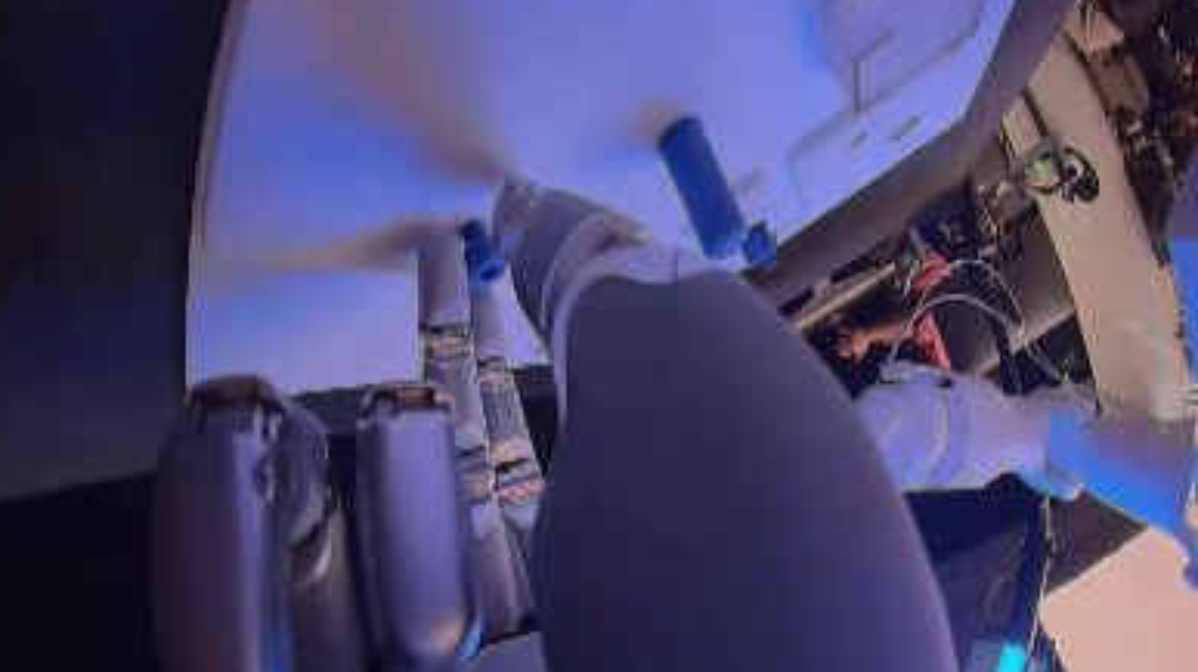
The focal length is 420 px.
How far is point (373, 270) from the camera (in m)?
0.139
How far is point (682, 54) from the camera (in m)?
0.114
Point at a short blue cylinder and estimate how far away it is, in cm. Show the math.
Location: (719, 227)
Edges: (675, 122), (731, 253)
Apparent size = √((731 - 675)² + (253 - 122)²) = 142 px
Physical size ≈ 4.3 cm
Distance from the camera = focal length × physical size / apparent size = 420 × 4.3 / 142 = 12.7 cm
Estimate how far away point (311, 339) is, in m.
0.154
